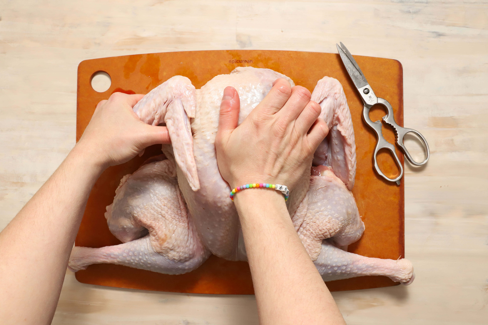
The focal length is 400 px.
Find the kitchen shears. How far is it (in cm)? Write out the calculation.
Position in the image: (387, 118)
Opposite edges: (340, 43), (402, 175)
Span in the image = √((402 - 340)² + (175 - 43)²) = 146 px
Physical span ≈ 21.3 cm
Depth = focal length · physical span / span in the image = 400 · 21.3 / 146 = 58.4 cm
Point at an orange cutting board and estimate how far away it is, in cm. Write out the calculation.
Position in the image: (200, 72)
Opposite edges: (78, 138), (402, 157)
Span in the image = √((402 - 78)² + (157 - 138)²) = 325 px
Physical span ≈ 48.2 cm
Depth = focal length · physical span / span in the image = 400 · 48.2 / 325 = 59.3 cm
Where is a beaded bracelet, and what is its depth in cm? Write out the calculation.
Position in the image: (262, 184)
Opposite edges: (232, 190), (287, 189)
Span in the image = √((287 - 232)² + (190 - 189)²) = 55 px
Physical span ≈ 5.9 cm
Depth = focal length · physical span / span in the image = 400 · 5.9 / 55 = 42.9 cm
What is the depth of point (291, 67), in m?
0.588
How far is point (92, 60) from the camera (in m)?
0.599
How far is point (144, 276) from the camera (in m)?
0.595
